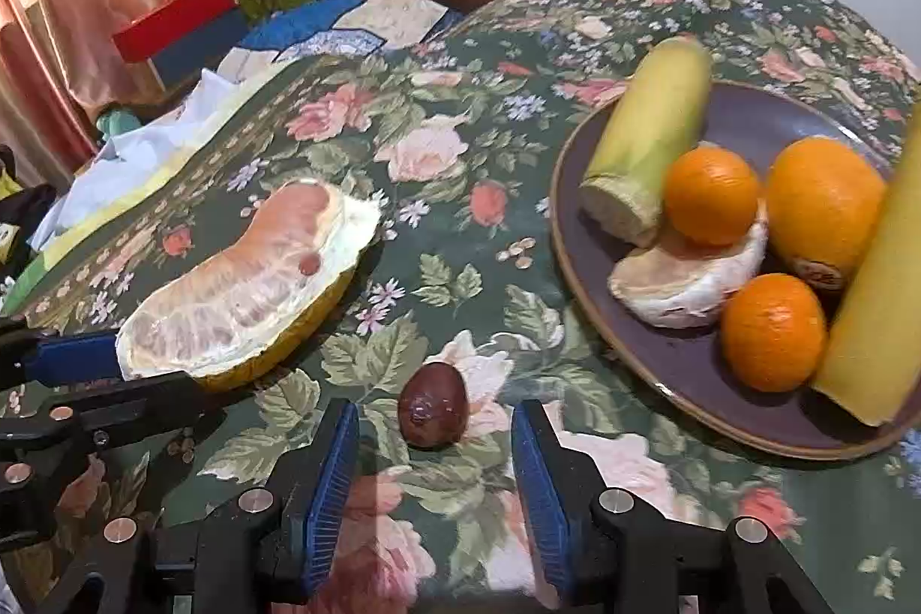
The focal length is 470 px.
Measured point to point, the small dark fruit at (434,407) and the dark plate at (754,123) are 8.1 inches apart.
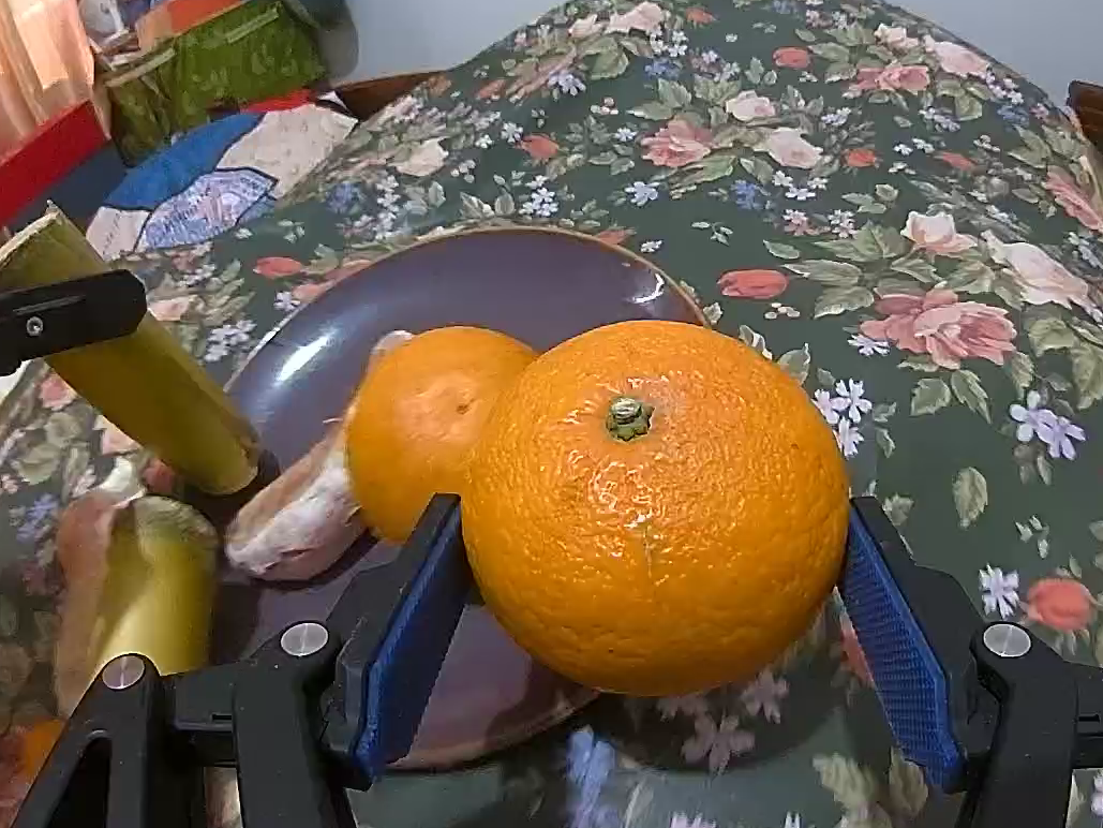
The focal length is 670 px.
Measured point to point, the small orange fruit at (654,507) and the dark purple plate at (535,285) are 6.4 inches apart.
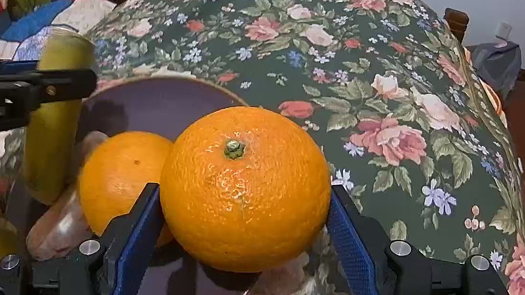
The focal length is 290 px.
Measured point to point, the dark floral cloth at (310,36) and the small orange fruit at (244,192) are 11.1 inches apart.
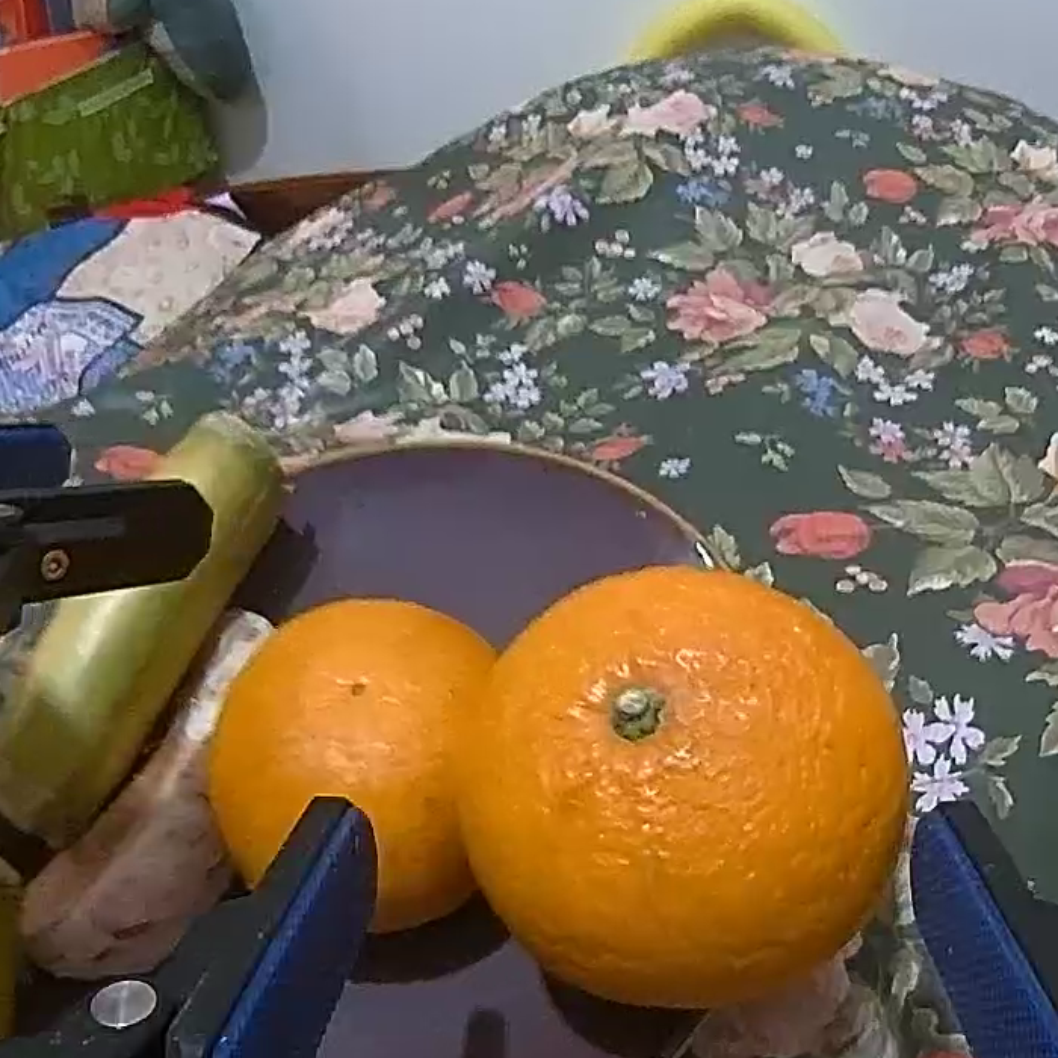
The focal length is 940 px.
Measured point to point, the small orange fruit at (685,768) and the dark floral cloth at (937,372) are 10.2 inches apart.
